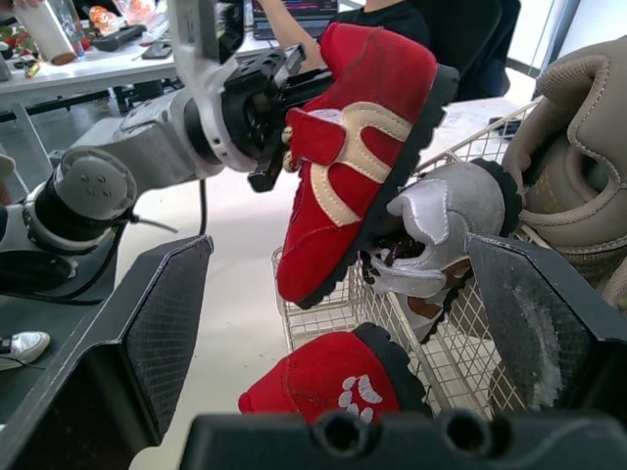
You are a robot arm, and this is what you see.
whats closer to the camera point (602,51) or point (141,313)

Point (141,313).

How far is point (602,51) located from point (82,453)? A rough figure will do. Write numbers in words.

Twenty centimetres.

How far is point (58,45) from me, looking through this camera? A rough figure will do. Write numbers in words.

One hundred six centimetres.

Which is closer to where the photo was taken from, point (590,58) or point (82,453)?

Point (82,453).

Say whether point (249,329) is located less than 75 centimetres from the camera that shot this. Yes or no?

Yes.

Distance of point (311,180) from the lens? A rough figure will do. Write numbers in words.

Nineteen centimetres.

